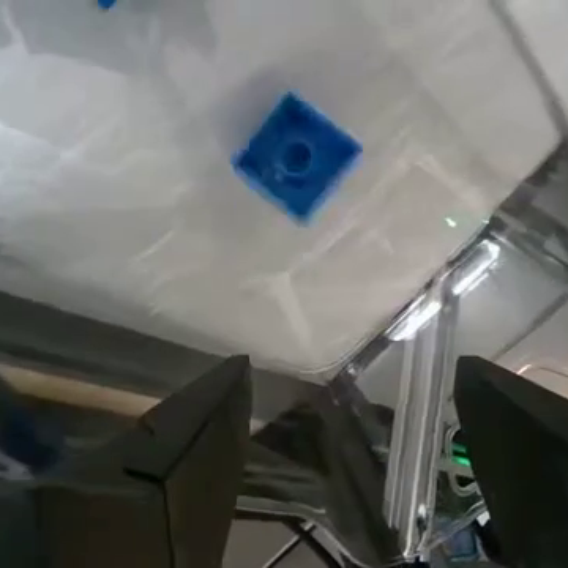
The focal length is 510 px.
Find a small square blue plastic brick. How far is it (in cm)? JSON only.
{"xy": [298, 155], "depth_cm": 18.8}
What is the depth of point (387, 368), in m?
0.287
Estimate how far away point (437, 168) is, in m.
0.244
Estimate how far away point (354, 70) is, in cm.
19.9
